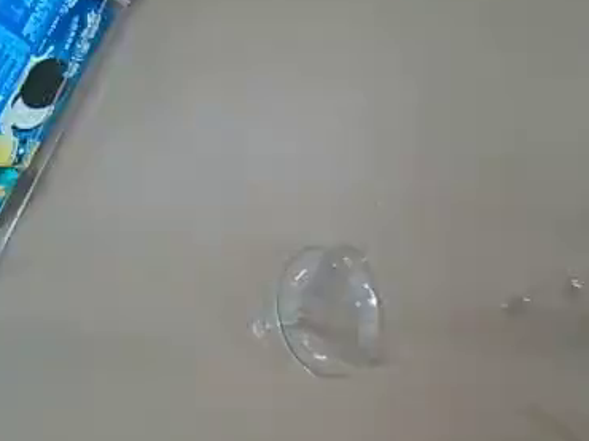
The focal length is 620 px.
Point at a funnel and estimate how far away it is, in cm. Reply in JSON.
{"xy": [333, 311], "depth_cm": 56.9}
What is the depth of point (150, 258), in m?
0.591
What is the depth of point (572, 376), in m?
0.542
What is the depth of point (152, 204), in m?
0.581
